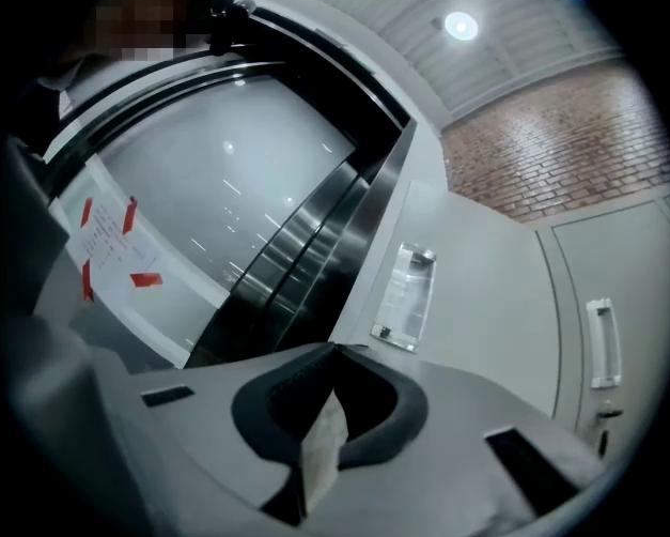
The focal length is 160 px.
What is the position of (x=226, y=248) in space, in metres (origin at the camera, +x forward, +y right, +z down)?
(0.385, -0.294, -0.052)

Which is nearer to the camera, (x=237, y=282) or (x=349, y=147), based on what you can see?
(x=237, y=282)

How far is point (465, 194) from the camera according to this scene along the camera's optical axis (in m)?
0.863

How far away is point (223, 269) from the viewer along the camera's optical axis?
37.5 centimetres

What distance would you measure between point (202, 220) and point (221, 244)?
0.090 meters

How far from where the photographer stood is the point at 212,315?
34.1cm

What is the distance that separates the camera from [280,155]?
512 millimetres

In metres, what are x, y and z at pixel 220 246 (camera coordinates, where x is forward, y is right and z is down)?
(0.378, -0.307, -0.058)

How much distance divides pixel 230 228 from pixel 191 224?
0.110m

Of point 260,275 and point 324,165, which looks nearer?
point 260,275

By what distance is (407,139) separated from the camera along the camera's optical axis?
674mm

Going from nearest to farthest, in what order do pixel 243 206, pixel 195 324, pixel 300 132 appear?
1. pixel 195 324
2. pixel 243 206
3. pixel 300 132

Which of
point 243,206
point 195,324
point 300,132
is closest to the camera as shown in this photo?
point 195,324

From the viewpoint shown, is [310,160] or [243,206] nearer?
[243,206]

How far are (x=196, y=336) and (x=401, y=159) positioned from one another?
0.894 m

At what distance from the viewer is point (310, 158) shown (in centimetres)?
58.0

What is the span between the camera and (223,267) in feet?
1.232

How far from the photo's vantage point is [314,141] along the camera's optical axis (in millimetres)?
610

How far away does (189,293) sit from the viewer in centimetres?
32.2

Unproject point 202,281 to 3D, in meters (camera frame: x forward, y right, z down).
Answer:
(0.343, -0.338, 0.036)

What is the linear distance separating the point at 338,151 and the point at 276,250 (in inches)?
23.59

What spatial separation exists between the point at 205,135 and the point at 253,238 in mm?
437

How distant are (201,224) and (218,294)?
0.199 metres
